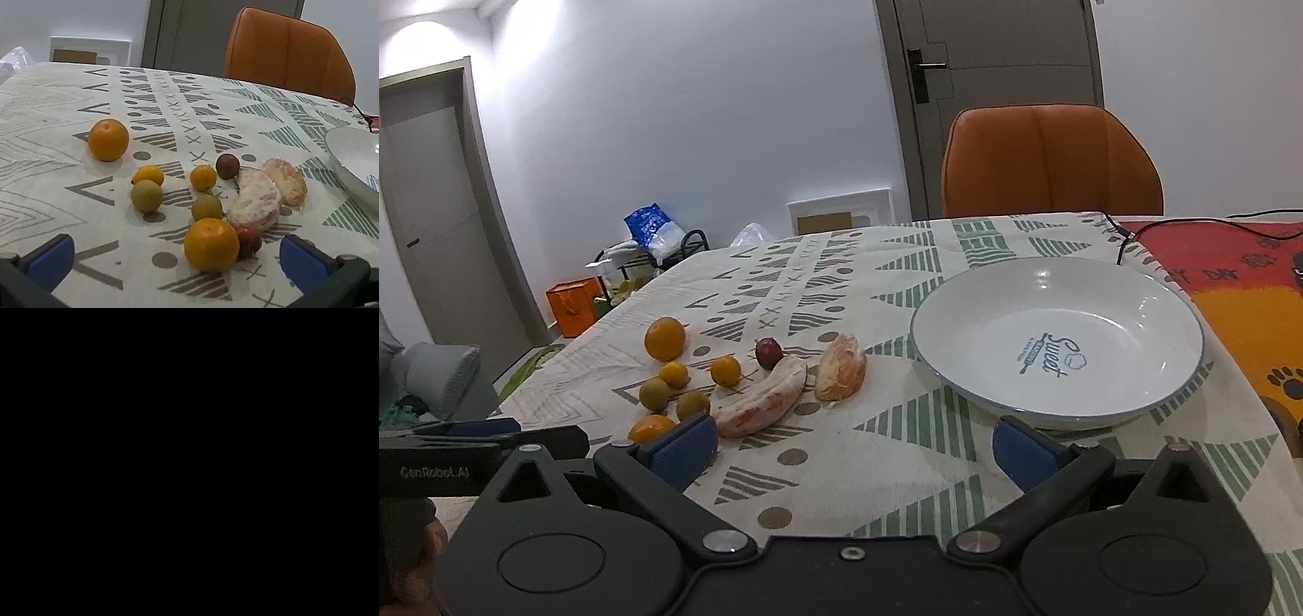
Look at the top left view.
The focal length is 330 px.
[INFO] direct distance the dark plum at [228, 166]–the spot at [313, 257]: 21.8 centimeters
[INFO] the patterned tablecloth at [7, 166] vs the spot at [377, 130] farther: the spot at [377, 130]
[INFO] the orange chair at [288, 59] camera range: 94.1 centimeters
[INFO] the dark plum at [228, 166] depth from viewpoint: 32.4 centimeters
[INFO] the red fruit at [249, 240] camera range: 23.2 centimeters
[INFO] line length the patterned tablecloth at [7, 166] to the orange chair at [288, 59]: 87.6 centimeters
[INFO] measured depth of the spot at [119, 151]: 31.2 centimeters
[INFO] deeper object, the spot at [316, 279] vs the spot at [66, 24]: the spot at [66, 24]
